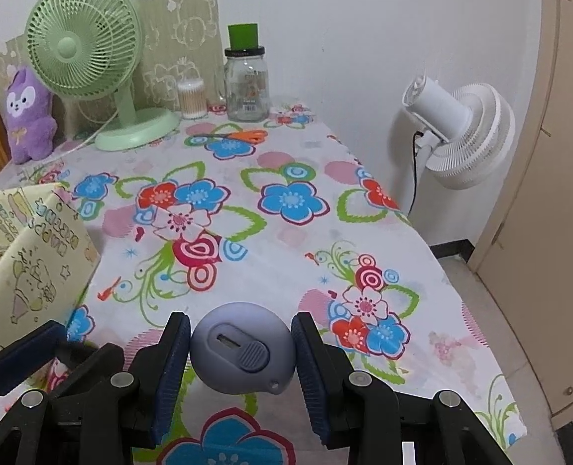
Between the point at (274, 397) and the point at (246, 114), the one that lies farther from the camera is the point at (246, 114).
Judging by eye, the point at (164, 177) is forty centimetres from the camera.
From where the picture was taken, the point at (353, 332) is about twenty-three centimetres away.
Looking through the camera, the point at (30, 300) is about sixteen centimetres away.
The point at (357, 123) is more remote from the camera than the point at (375, 55) by twelve centimetres.
The vector from the point at (30, 300) to the point at (164, 177) has a length of twenty-seven centimetres.
The real-world distance between the point at (357, 123) and the point at (353, 332) is approximately sixty-six centimetres.
The point at (274, 397) and the point at (375, 55) sit about seventy-five centimetres from each other.
